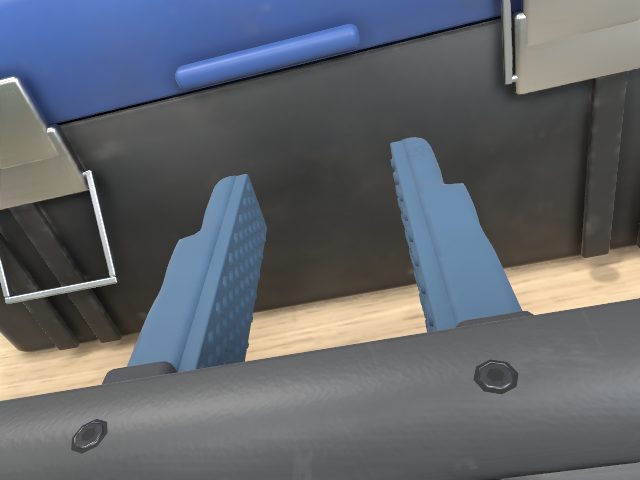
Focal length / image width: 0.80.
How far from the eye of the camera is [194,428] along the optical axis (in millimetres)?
62

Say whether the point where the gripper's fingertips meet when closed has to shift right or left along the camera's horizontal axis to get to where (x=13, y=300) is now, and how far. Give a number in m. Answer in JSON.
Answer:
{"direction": "left", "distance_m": 0.137}

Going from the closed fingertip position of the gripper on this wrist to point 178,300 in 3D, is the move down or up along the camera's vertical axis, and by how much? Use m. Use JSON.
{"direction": "down", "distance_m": 0.028}

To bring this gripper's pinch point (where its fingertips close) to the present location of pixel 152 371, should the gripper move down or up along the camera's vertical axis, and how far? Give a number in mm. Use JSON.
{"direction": "down", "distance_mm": 37}

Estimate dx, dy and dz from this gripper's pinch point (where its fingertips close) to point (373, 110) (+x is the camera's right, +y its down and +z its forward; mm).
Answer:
(20, -36, 53)

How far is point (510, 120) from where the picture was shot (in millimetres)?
208

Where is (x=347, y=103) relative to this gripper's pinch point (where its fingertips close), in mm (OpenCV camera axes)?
(9, -38, 51)

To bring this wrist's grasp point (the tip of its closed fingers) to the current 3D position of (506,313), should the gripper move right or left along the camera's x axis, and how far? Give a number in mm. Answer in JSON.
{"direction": "right", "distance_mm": 28}

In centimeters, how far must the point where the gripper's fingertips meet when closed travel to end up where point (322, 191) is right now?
7.6

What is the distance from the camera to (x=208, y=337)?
0.097 m

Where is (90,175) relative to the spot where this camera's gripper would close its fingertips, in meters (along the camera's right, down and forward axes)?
(-0.098, -0.012, 0.065)

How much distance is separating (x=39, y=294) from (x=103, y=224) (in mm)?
44

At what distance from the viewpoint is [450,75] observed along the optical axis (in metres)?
0.196

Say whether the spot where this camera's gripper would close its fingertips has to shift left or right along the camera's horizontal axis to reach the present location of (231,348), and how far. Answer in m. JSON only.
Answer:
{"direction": "left", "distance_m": 0.020}

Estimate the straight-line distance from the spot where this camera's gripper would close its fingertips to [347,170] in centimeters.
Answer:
7.2

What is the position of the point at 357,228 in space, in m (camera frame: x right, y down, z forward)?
(0.018, -0.005, 0.241)

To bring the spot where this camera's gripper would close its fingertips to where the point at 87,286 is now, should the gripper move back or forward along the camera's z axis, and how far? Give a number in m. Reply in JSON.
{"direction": "forward", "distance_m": 0.070}

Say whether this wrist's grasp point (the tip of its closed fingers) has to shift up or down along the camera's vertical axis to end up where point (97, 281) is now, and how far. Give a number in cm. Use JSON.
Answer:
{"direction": "down", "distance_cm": 3.3}
